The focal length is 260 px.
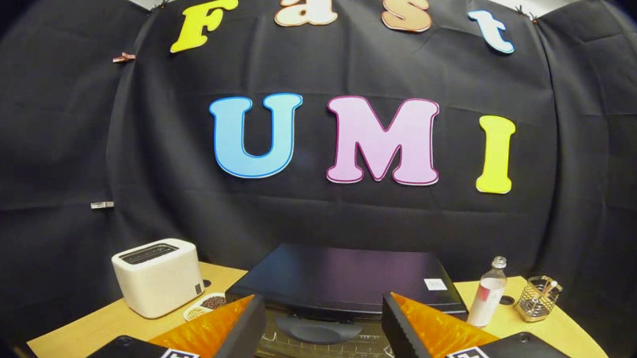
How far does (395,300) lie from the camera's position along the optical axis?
0.121 meters

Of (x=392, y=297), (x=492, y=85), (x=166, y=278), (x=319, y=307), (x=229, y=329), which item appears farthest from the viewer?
(x=492, y=85)

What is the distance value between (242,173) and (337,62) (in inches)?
21.75

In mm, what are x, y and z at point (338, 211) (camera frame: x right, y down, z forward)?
(66, 120, 819)

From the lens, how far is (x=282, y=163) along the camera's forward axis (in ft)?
2.740

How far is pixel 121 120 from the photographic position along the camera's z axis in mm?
874

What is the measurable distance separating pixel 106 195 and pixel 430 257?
47.57 inches

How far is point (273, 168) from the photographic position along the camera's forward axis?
0.838 meters

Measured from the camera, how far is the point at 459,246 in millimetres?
776

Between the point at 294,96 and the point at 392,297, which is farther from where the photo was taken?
the point at 294,96

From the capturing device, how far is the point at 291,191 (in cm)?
83.4

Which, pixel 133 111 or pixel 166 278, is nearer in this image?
pixel 166 278

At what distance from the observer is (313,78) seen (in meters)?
0.823

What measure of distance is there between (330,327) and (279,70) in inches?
34.56

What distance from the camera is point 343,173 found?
817mm

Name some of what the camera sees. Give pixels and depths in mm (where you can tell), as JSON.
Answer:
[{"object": "clear bottle", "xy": [488, 291]}, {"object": "wire-mesh cup", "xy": [537, 299]}, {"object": "dark handle", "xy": [316, 330], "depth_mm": 267}, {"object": "black toaster oven", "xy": [343, 279], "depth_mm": 361}, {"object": "small white dish", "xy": [206, 305], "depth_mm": 501}, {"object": "white pop-up toaster", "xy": [157, 276], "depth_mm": 442}]

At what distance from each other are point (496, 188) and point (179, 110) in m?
1.224

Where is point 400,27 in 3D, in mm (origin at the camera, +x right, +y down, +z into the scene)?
(316, -692, 804)
